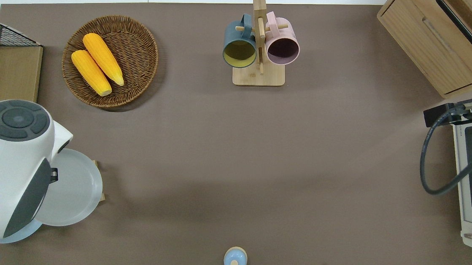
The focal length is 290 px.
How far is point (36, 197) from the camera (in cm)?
39.1
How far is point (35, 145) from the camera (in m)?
0.388
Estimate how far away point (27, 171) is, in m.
0.385
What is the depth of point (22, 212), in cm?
37.6
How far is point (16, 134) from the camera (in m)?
0.370
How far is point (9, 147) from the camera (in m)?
0.366
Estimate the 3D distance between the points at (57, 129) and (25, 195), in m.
0.190
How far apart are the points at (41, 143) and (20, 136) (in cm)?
2.5
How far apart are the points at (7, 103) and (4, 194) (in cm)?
11.8
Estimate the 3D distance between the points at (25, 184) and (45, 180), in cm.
2.8
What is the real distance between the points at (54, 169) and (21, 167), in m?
0.264
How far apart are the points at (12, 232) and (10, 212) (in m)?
0.035
